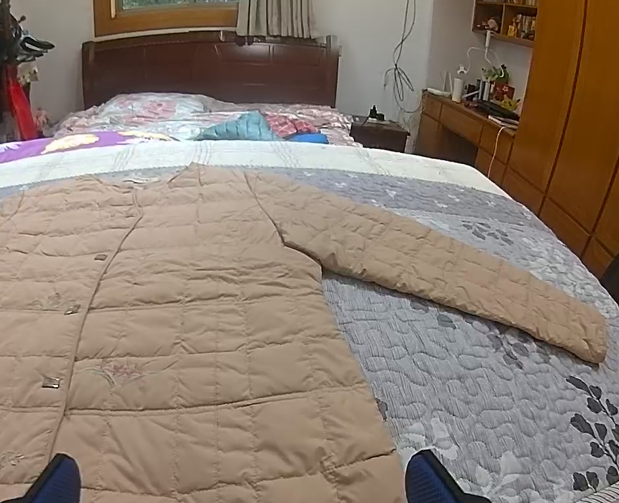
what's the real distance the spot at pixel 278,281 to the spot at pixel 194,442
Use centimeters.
20.1 centimeters

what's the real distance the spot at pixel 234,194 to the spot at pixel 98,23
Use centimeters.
277.1 centimeters

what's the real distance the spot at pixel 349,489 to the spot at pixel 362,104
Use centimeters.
308.6 centimeters

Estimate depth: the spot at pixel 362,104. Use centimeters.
299.5 centimeters

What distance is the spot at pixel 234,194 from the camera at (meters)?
0.600 meters

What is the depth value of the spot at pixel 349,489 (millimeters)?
226 millimeters

